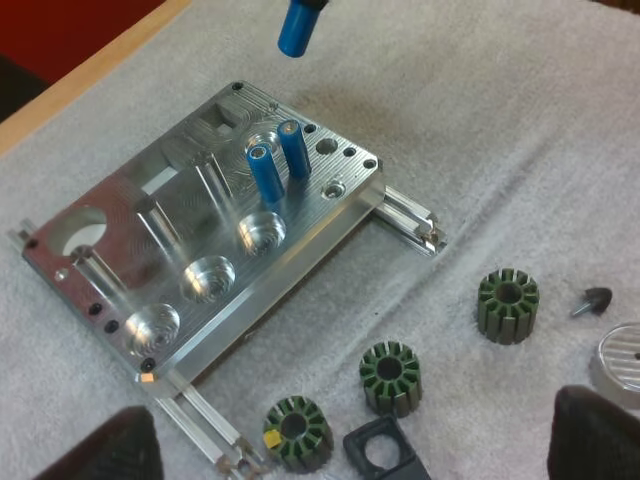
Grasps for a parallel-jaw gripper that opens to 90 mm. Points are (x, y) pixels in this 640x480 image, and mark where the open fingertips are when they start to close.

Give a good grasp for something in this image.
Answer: [[271, 163], [321, 148]]

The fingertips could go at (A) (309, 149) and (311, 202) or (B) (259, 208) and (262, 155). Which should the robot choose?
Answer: B

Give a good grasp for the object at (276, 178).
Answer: [[255, 197], [279, 165]]

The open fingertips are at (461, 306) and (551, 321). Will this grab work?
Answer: Yes

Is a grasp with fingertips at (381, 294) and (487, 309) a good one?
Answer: No

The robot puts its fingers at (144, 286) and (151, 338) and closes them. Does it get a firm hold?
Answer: No

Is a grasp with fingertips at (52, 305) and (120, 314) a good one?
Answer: No

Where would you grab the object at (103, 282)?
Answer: [[62, 293], [140, 261]]

